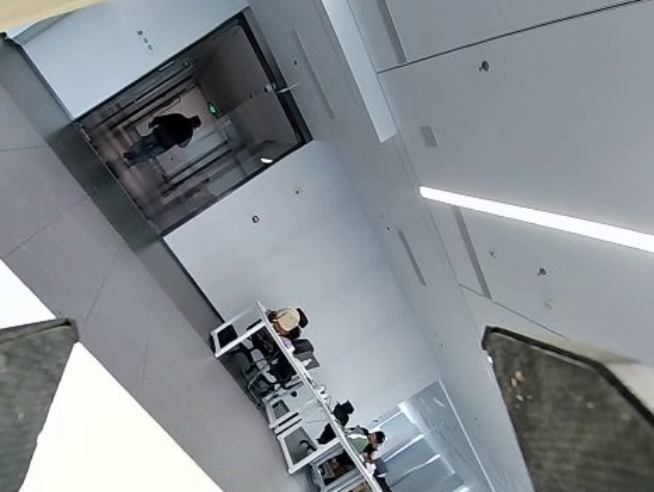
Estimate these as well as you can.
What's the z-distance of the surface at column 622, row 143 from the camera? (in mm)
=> 1775 mm or so.
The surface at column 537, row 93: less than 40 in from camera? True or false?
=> false
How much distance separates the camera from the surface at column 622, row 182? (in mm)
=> It's about 1850 mm away.
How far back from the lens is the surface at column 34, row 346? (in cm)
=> Approximately 7 cm.
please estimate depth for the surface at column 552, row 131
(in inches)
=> It's about 80 in away.
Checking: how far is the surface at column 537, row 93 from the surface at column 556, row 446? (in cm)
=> Roughly 221 cm in a straight line.
